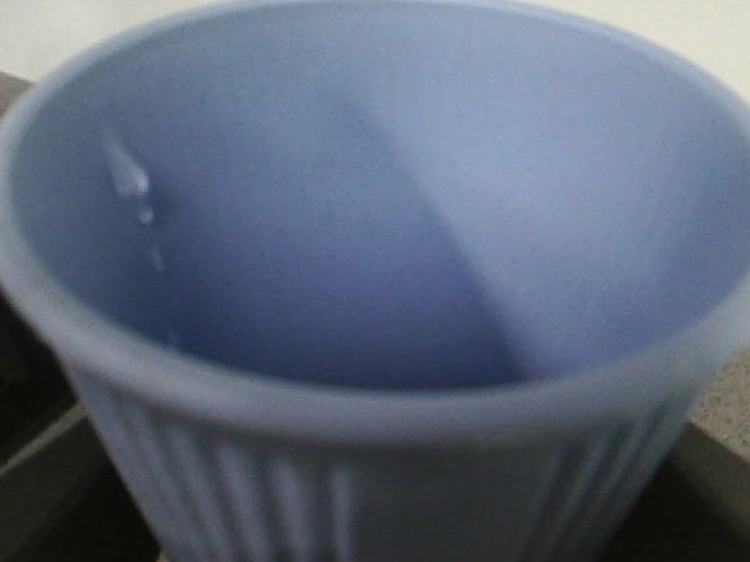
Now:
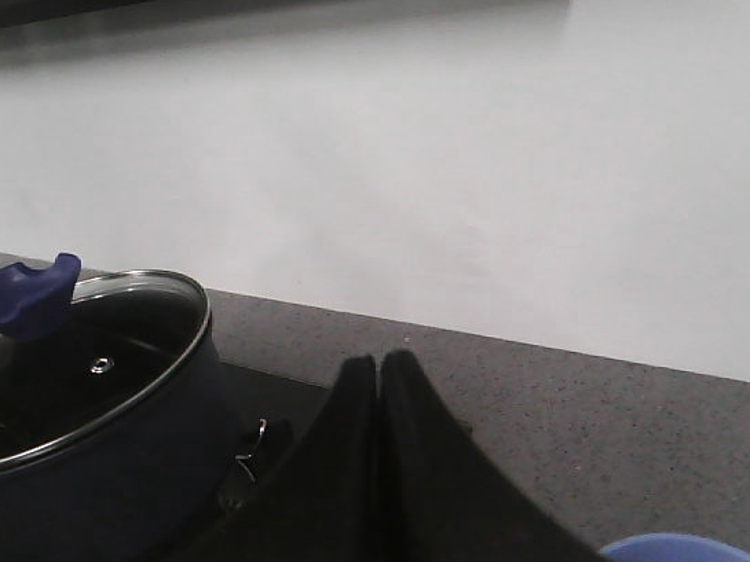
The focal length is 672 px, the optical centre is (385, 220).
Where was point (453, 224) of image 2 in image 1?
hidden
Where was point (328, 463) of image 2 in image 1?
on the gripper
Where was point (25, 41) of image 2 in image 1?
out of view
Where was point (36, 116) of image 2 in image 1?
out of view
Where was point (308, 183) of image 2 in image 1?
out of view
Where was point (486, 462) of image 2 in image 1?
on the gripper
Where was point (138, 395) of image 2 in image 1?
out of view
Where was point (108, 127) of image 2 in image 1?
out of view
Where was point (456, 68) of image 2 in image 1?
out of view
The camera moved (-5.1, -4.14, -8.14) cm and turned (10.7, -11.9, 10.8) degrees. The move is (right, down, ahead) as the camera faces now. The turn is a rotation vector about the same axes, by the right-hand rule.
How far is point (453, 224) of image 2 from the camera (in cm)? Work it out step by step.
In image 1: hidden, so can't triangulate
Depth ~ 53.6 cm
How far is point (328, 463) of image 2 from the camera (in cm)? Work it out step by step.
In image 1: it moves with the camera, so can't triangulate
Depth ~ 7.3 cm
